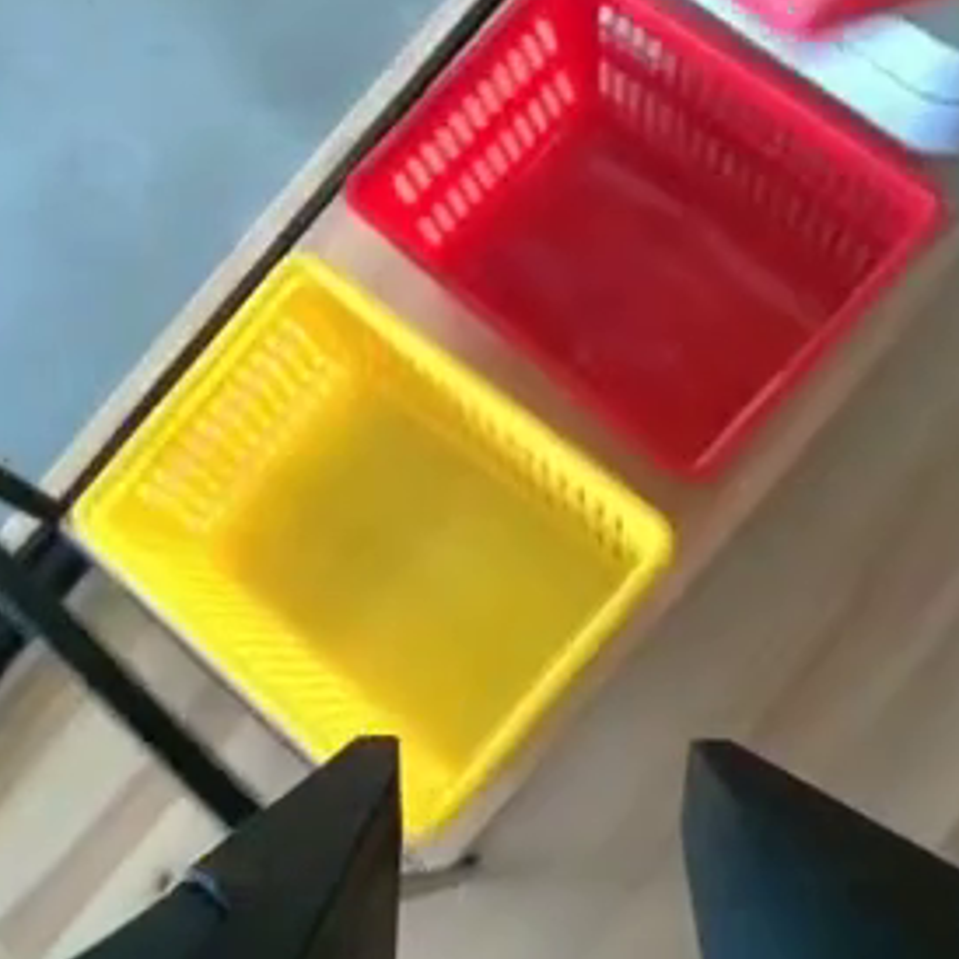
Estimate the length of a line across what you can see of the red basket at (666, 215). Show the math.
Real size ~ 12.1 cm
Edge pixels: (523, 344), (758, 71)
Size in the image = sqrt((758 - 523)**2 + (344 - 71)**2) = 360 px
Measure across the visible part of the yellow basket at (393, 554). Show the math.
Real size ~ 11.6 cm
Edge pixels: (242, 687), (492, 394)
Size in the image = sqrt((492 - 242)**2 + (687 - 394)**2) = 385 px
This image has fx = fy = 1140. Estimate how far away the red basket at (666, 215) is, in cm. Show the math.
Distance from the camera = focal length * real size / size in the image = 1140 * 12.1 / 360 = 38.3 cm
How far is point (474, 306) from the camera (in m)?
0.383
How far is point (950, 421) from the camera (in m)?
0.411
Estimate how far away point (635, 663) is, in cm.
41.9
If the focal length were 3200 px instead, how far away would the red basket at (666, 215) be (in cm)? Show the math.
Distance from the camera = focal length * real size / size in the image = 3200 * 12.1 / 360 = 107.6 cm
